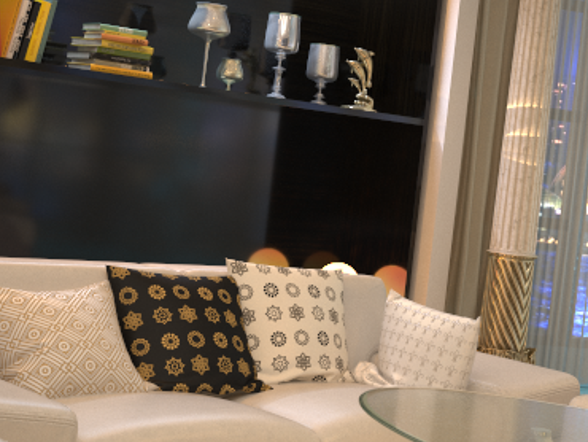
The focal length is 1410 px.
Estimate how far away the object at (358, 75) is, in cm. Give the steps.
Edge pixels: (361, 47), (360, 110)
Actual size ≈ 29.7 cm
Size in pixels = √((361 − 360)² + (110 − 47)²) = 63 px
Depth = focal length × actual size ÷ size in pixels = 1410 × 29.7 ÷ 63 = 664.7 cm
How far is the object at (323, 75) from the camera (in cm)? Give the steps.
Edge pixels: (325, 43), (318, 103)
Actual size ≈ 29.3 cm
Size in pixels = √((325 − 318)² + (103 − 43)²) = 60 px
Depth = focal length × actual size ÷ size in pixels = 1410 × 29.3 ÷ 60 = 688.5 cm
